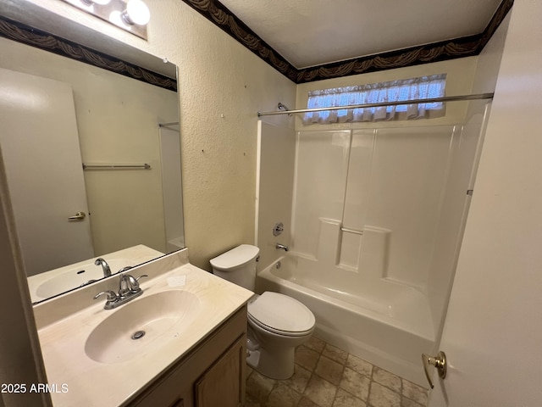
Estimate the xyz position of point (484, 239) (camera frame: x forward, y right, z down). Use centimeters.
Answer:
(50, 49, 8)

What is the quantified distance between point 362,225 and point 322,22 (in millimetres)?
1733

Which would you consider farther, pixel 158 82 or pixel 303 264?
pixel 303 264

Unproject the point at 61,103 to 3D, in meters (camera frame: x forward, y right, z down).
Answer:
(0.87, -0.84, -0.40)

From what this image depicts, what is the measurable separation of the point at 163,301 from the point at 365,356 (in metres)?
1.57

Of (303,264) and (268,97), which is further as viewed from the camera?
(303,264)

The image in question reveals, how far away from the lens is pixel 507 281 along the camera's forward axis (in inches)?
15.1

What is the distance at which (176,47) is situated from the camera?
116cm

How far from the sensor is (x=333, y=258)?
236cm

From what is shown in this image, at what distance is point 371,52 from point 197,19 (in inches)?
58.7

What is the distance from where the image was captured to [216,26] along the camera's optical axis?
1.34 m

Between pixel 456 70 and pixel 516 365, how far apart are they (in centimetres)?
217

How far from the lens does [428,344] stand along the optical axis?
1442 mm

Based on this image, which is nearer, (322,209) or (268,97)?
(268,97)

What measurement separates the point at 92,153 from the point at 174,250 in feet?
2.13

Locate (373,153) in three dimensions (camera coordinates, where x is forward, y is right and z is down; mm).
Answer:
(2076, 975, -481)

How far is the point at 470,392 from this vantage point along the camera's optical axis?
46 cm

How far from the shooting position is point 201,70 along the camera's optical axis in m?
1.30

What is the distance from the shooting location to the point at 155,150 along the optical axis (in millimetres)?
1186

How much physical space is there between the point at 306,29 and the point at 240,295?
1821 millimetres

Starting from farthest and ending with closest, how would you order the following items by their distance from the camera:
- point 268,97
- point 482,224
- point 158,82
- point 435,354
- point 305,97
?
point 305,97 > point 268,97 > point 435,354 > point 158,82 > point 482,224

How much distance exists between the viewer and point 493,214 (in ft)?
1.57

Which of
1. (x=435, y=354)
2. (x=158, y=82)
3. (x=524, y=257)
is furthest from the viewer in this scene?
(x=435, y=354)
